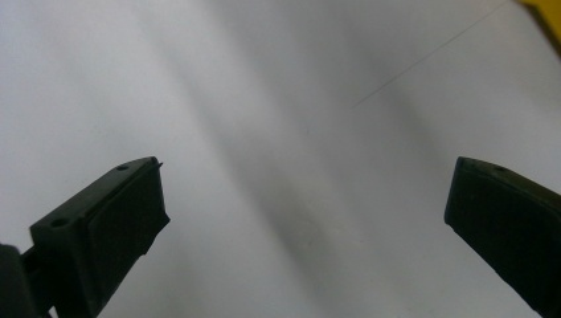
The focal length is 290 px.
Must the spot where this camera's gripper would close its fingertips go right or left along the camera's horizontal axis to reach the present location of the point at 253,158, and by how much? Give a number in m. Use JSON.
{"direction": "left", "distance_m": 0.024}

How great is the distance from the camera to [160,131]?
16.5cm

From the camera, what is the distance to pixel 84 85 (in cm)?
16.3

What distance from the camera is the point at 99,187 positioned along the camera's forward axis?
0.069 m

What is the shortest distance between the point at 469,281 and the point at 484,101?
0.107 m

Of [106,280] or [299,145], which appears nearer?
[106,280]

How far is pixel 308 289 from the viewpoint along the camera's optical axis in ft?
0.559

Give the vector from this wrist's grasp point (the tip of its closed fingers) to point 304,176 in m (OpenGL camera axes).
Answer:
(0.006, -0.004, -0.056)

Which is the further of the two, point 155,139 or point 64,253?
point 155,139

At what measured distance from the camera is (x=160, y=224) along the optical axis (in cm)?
8.8

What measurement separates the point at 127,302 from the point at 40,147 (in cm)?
10.3

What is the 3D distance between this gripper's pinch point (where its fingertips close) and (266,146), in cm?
5.9

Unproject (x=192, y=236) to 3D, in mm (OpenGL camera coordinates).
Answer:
(-51, -46, -168)

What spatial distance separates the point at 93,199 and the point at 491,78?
0.202m

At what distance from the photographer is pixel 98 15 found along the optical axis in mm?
163

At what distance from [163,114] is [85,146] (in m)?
0.048

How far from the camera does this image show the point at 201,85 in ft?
0.542

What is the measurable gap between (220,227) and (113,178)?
0.101m

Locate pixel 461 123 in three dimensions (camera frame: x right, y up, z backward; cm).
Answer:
(10.6, 2.0, -16.7)

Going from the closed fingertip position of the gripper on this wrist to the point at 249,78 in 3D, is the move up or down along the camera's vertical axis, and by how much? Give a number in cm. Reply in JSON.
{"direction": "up", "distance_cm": 5.3}

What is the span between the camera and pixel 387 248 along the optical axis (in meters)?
0.170

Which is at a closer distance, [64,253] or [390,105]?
[64,253]

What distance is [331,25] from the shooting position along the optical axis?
16.6cm

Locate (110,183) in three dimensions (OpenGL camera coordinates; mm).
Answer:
(-42, -6, -71)

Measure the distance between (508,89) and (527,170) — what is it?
4.9 centimetres
